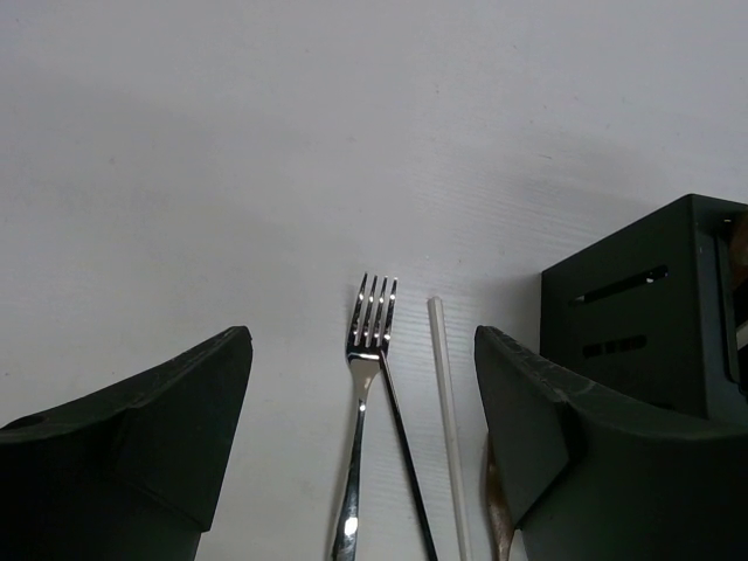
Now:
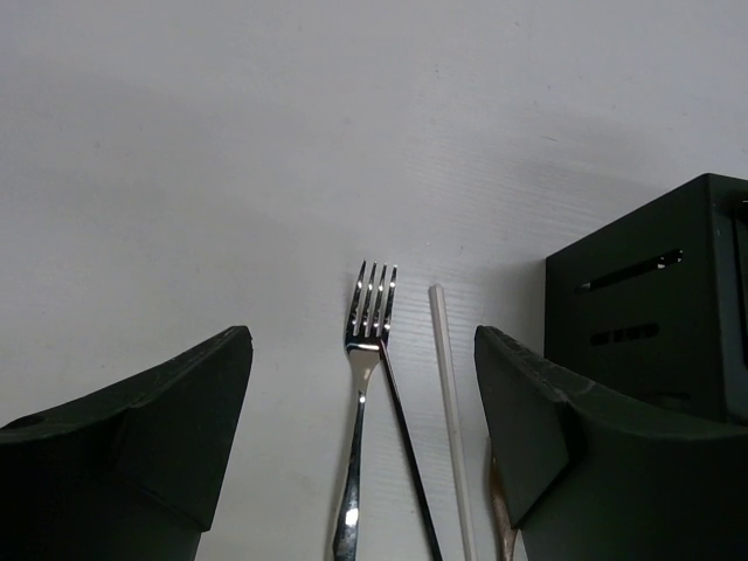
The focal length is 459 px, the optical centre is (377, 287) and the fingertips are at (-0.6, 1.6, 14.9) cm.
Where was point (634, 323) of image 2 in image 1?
[623, 335]
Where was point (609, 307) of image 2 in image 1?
[601, 320]
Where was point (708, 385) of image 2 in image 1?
[691, 395]
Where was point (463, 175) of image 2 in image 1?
[461, 192]
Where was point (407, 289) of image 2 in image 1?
[406, 301]
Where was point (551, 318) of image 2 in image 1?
[546, 330]
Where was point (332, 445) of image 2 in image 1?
[332, 451]
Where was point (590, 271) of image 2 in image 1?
[584, 285]
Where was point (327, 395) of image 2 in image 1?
[328, 402]
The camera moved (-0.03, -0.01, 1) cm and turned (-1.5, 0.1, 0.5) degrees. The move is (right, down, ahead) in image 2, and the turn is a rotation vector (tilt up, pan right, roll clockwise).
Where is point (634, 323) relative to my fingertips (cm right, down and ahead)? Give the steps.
In image 1: (623, 335)
Lens distortion: small
Without the rotation = (623, 335) rotated by (1.5, -0.1, -0.5) degrees = (622, 321)
Disparity in x = 622 − 634 = -12 px
Pixels from centre = 622 − 377 = 245 px
Depth = (focal length × move right − pixels from centre × move ahead) ÷ disparity = (459 × (-0.03) − 245 × 1) ÷ (-12) = (-13.77 − 245) ÷ (-12) = -258.77 ÷ (-12) = 21.6 cm
Right of the camera = (x − centre x) × depth ÷ focal length = (634 − 377) × 21.6 ÷ 459 = 12.1 cm
Down from the camera = (y − centre y) × depth ÷ focal length = (323 − 287) × 21.6 ÷ 459 = 1.7 cm
Offset = (right, down, depth) − fingertips = (12.1, 1.7, 21.6) − (-0.6, 1.6, 14.9) = (12.7, 0.1, 6.7) cm
Between the fingers? no
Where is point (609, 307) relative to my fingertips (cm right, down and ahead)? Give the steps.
In image 1: (601, 320)
Lens distortion: small
Without the rotation = (601, 320) rotated by (1.5, -0.1, -0.5) degrees = (600, 306)
Disparity in x = 600 − 609 = -9 px, too small to triangulate
Estimated depth ≈ 23.7 cm
Right of the camera = (x − centre x) × depth ÷ focal length = (609 − 377) × 23.7 ÷ 459 = 12.0 cm
Down from the camera = (y − centre y) × depth ÷ focal length = (307 − 287) × 23.7 ÷ 459 = 1.0 cm
Offset = (right, down, depth) − fingertips = (12.0, 1.0, 23.7) − (-0.6, 1.6, 14.9) = (12.6, -0.6, 8.8) cm
Between the fingers? no
